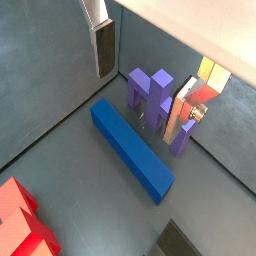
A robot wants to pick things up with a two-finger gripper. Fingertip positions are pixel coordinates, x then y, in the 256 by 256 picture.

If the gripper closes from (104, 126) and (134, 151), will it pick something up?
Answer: No

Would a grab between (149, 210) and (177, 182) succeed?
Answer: No

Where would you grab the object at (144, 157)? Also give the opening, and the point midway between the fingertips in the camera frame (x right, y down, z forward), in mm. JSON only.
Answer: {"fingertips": [[114, 167], [139, 132]], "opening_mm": 81, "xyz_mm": [6, 31, 325]}

